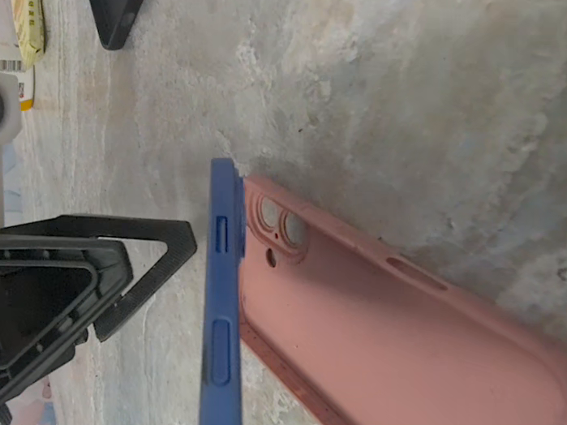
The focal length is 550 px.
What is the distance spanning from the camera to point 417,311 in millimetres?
180

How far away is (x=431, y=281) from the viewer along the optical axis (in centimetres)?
17.4

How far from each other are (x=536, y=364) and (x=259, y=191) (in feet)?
0.416

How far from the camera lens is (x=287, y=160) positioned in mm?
225

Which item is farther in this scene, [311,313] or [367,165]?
[311,313]

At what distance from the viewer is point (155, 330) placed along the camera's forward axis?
362 millimetres

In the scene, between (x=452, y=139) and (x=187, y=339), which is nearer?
(x=452, y=139)

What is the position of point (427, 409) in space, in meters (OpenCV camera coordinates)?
(0.045, 0.060, 0.180)

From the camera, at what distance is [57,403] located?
646 mm

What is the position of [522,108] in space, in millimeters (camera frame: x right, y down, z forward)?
(59, -24, 147)

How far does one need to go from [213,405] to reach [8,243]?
0.475 ft

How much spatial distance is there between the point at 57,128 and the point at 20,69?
84 mm

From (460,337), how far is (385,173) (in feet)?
0.174

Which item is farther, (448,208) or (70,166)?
(70,166)

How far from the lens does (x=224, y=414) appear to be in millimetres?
93

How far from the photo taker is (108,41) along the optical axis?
1.131ft

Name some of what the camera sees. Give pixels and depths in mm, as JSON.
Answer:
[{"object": "phone", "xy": [219, 339], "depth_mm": 109}, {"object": "case", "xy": [405, 371], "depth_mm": 185}]

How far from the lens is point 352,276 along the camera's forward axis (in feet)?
0.662
